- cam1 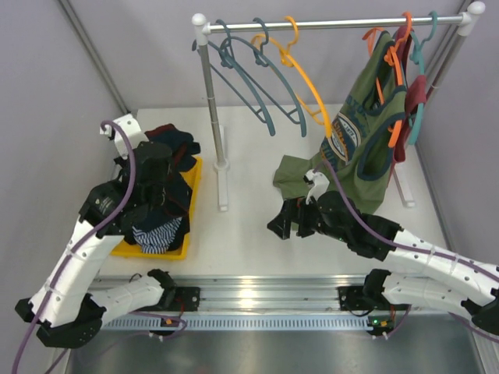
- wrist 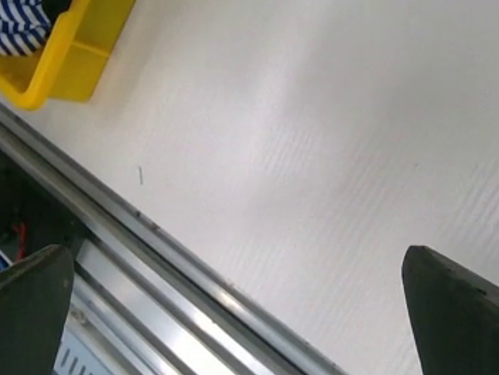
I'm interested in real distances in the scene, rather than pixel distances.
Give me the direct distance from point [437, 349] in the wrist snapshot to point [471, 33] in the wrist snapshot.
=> Approximately 22.9 centimetres.
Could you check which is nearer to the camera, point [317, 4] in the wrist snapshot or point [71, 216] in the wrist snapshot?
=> It looks like point [317, 4] in the wrist snapshot is nearer.
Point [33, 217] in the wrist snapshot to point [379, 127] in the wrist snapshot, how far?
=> Somewhere around 31.0 centimetres.
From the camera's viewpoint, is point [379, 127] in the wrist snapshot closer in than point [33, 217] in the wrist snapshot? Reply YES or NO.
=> YES
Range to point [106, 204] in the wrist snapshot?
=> 45.3 centimetres from the camera.
